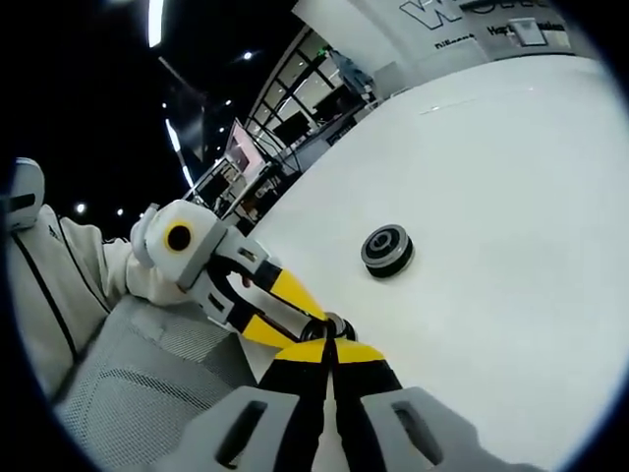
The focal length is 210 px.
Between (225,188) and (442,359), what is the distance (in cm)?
413.5

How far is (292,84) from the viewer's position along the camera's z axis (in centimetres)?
343.0

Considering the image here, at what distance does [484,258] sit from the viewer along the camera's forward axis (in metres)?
0.11

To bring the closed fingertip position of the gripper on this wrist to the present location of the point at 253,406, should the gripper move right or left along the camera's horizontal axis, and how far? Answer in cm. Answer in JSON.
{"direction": "left", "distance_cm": 2.6}

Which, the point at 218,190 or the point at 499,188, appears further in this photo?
the point at 218,190

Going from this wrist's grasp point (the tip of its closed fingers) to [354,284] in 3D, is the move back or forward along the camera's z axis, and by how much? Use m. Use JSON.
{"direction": "forward", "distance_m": 0.052}

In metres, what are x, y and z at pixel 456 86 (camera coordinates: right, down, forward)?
(0.391, -0.461, 0.391)

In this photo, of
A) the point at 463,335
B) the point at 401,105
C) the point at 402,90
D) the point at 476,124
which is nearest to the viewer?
the point at 463,335

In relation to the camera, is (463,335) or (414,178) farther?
(414,178)

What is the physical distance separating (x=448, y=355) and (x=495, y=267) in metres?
0.06

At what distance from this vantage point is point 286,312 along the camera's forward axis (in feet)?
0.70

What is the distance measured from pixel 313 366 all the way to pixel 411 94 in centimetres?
95.1

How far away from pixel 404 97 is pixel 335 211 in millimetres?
744

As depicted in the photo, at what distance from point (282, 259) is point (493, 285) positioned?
28.7 centimetres

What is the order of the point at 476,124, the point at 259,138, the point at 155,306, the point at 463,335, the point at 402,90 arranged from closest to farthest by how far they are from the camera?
1. the point at 463,335
2. the point at 476,124
3. the point at 155,306
4. the point at 402,90
5. the point at 259,138

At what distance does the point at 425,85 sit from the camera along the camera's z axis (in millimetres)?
664

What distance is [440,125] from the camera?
0.28 metres

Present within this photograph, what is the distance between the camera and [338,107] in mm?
2296

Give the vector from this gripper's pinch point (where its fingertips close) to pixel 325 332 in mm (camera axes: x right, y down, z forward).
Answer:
(-3, 1, 8)

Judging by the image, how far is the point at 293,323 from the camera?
0.19 m

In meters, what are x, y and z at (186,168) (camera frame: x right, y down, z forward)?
(-3.386, -1.776, 4.044)

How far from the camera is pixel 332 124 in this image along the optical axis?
2042 millimetres

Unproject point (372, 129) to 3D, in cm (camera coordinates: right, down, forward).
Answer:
(14.7, -34.0, 55.5)

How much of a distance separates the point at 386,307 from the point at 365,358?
0.06m

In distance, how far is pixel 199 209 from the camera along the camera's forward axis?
158mm

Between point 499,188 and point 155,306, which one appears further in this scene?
point 155,306

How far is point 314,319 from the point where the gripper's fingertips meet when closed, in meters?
0.02
